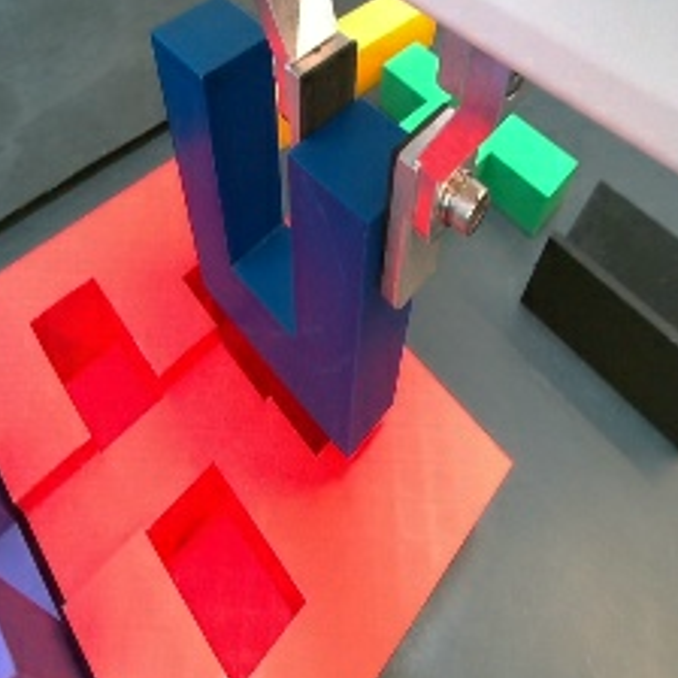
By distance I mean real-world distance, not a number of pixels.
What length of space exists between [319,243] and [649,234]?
0.931ft

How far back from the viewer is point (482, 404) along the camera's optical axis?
0.290 meters

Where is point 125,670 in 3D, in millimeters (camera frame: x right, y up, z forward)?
(-76, -89, 167)

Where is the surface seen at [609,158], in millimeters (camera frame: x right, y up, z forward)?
(234, 117, 409)

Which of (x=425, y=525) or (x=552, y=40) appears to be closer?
(x=552, y=40)

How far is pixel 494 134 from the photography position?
36.1 centimetres

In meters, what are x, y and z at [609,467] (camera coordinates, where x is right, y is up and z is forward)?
(0.158, -0.056, 0.278)

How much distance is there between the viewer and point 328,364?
6.86 inches

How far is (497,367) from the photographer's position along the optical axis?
303 mm

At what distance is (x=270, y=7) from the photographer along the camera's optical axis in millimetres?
122

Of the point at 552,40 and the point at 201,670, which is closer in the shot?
the point at 552,40

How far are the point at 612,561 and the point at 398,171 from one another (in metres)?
0.225

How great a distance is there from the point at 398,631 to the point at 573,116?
0.396 metres

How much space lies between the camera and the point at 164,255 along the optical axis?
252 mm

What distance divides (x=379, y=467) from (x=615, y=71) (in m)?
0.165

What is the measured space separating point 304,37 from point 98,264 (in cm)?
16.8

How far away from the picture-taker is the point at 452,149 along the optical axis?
0.365ft

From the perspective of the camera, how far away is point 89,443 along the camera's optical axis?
0.674 feet

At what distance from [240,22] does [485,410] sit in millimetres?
209

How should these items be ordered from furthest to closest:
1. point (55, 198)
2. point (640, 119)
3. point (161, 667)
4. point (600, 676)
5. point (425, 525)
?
1. point (55, 198)
2. point (600, 676)
3. point (425, 525)
4. point (161, 667)
5. point (640, 119)

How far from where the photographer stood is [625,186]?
39.5 centimetres

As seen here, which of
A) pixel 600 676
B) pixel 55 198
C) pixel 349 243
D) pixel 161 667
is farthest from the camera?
pixel 55 198

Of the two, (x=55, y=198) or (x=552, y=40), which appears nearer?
(x=552, y=40)
